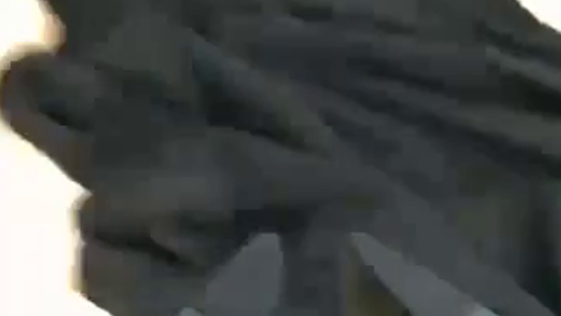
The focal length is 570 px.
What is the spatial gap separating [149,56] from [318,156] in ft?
0.330

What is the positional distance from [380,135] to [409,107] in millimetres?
23

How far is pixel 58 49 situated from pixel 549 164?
27.1 cm

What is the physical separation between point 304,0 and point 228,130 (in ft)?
0.261

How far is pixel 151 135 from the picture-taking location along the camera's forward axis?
0.290 meters

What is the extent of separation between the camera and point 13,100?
269 millimetres

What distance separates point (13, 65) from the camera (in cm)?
27.2

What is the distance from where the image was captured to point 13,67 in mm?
272

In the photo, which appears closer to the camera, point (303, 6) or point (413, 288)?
point (413, 288)

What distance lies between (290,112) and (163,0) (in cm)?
8.7

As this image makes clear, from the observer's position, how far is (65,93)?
0.886 ft

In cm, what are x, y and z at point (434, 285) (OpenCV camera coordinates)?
(2.2, 1.8, 8.2)

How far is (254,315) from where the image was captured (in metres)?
0.071

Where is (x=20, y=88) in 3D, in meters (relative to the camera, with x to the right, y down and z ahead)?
(-0.126, -0.034, 0.270)

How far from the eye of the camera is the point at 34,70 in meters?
0.273

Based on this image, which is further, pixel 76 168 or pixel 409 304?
pixel 76 168

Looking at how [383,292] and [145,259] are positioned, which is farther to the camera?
[145,259]

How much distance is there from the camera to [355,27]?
12.04 inches

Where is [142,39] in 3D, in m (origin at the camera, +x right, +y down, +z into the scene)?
(-0.069, -0.059, 0.282)

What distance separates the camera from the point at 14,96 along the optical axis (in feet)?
0.883

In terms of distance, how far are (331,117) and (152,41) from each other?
4.02 inches
